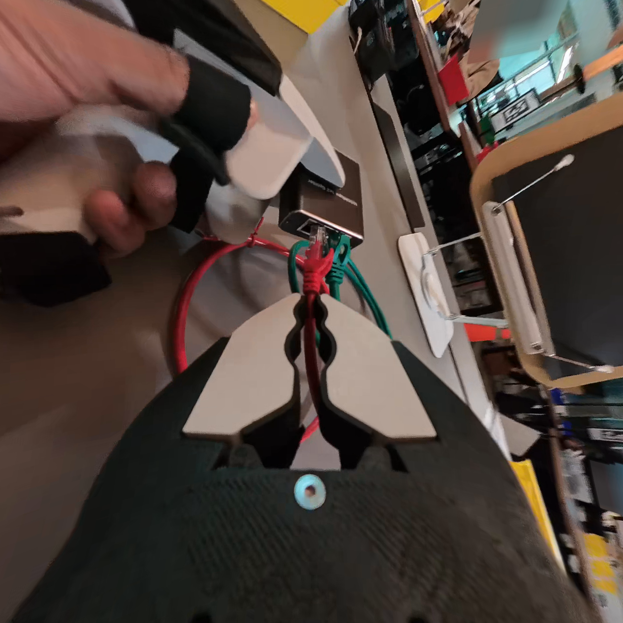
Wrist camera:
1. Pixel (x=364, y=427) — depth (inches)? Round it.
3 inches.
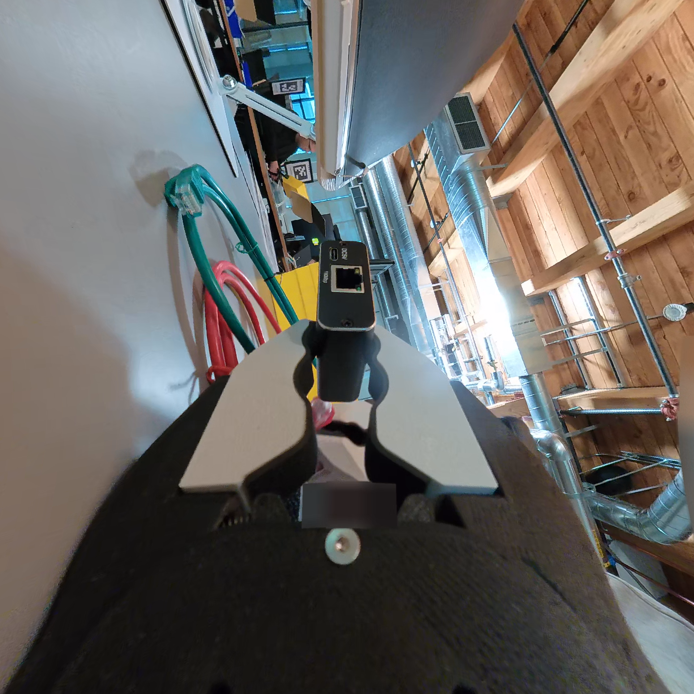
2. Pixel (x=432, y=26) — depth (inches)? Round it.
13 inches.
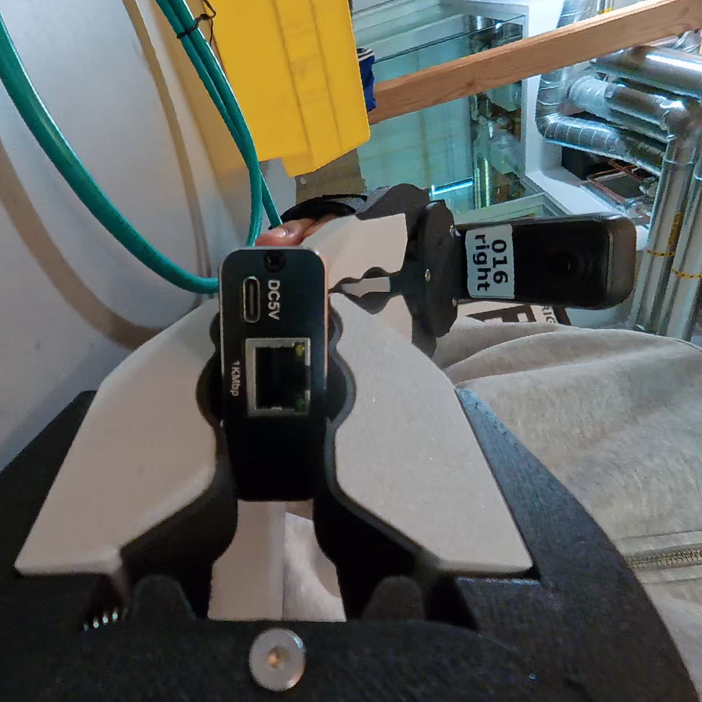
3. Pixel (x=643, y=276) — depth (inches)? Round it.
125 inches.
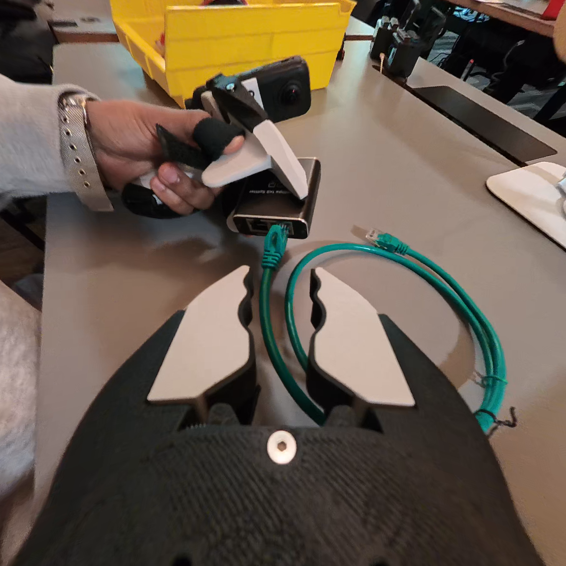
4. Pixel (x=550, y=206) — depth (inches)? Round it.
12 inches.
